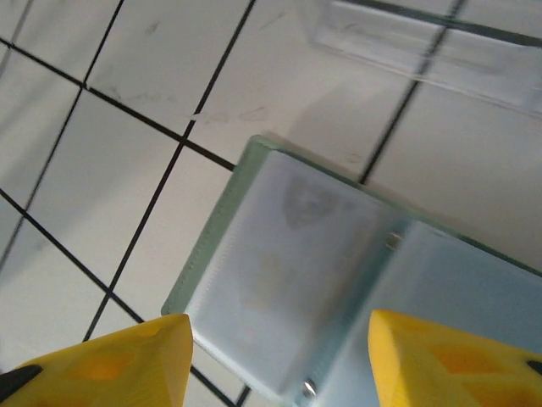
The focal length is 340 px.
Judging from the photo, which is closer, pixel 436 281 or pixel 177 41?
pixel 436 281

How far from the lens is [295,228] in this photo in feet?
0.483

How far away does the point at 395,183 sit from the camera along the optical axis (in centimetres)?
14.2

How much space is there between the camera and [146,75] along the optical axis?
0.205 metres

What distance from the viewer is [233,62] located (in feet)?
0.595

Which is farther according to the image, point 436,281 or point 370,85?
point 370,85

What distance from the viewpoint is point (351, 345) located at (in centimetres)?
13.3

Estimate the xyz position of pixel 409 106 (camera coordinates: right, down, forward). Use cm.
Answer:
(6.0, -4.3, 14.4)

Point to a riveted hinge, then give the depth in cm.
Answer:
[359, 294], 13.4 cm

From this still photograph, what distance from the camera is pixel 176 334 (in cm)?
8.2

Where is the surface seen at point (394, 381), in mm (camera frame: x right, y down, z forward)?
(28, 39, 74)

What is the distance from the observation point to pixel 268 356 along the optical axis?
0.145 metres

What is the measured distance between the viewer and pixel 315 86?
161 millimetres

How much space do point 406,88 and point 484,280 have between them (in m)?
0.084

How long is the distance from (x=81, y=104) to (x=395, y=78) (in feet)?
0.657

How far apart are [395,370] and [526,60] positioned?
129 millimetres

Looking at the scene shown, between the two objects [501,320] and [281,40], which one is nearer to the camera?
[501,320]
